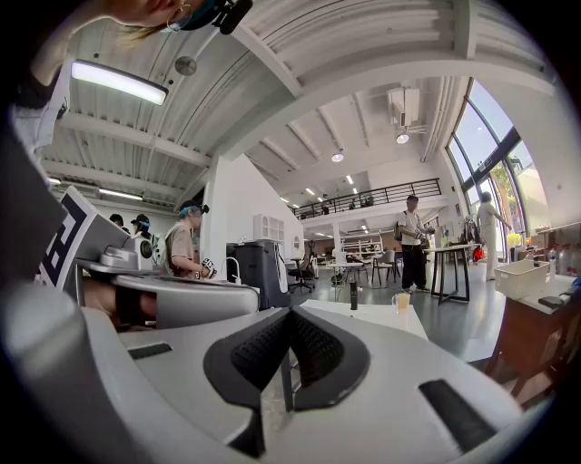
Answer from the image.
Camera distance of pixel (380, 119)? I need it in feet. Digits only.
13
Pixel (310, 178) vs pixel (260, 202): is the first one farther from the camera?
yes
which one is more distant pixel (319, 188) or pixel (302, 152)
pixel (319, 188)
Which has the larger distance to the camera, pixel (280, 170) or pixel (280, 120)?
pixel (280, 170)
